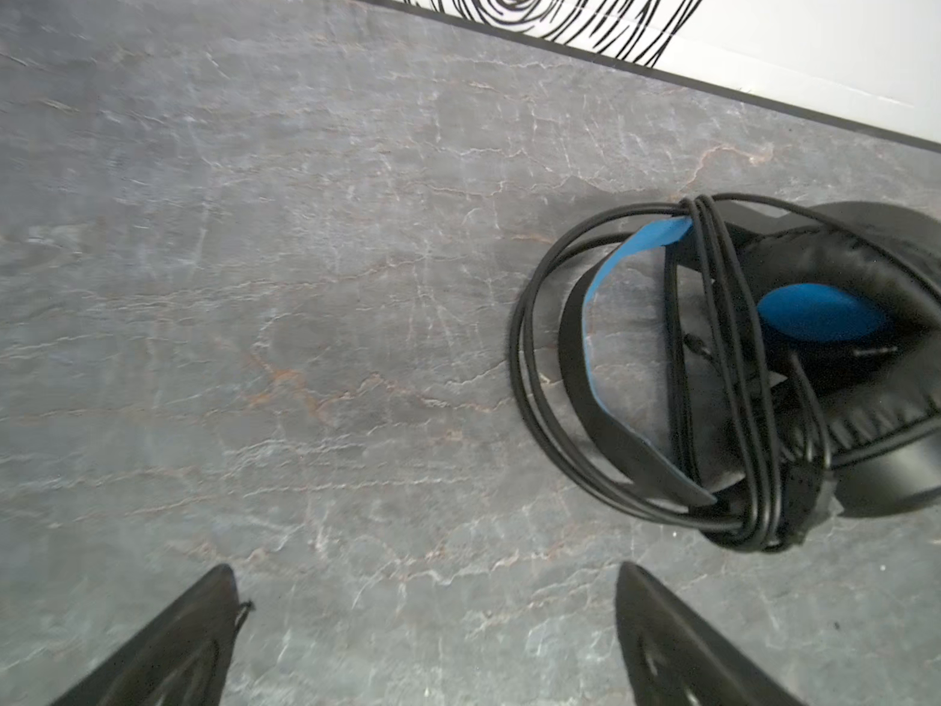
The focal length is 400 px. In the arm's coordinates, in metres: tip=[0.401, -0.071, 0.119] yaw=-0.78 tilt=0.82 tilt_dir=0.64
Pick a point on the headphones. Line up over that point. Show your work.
Headphones: pixel (843, 349)
Going straight down, the gripper lands at: (388, 542)
Offset right in the image ≈ 0.239 m
Offset up in the image ≈ 0.091 m
Image right, in the arm's axes = (cos(yaw), sin(yaw)) = (cos(-0.78), sin(-0.78)) = (0.711, -0.703)
Image up, in the arm's axes = (-sin(yaw), cos(yaw)) = (0.703, 0.711)
Move = offset right * image right + offset up * image up = 0.239 * (0.711, -0.703) + 0.091 * (0.703, 0.711) = (0.234, -0.103) m
Target = tip + move = (0.401, -0.071) + (0.234, -0.103) = (0.635, -0.174) m
Length of the move = sqrt(0.234^2 + (-0.103)^2) = 0.256 m
Lined up already (within 0.02 m)? 0.256 >= 0.02, so no
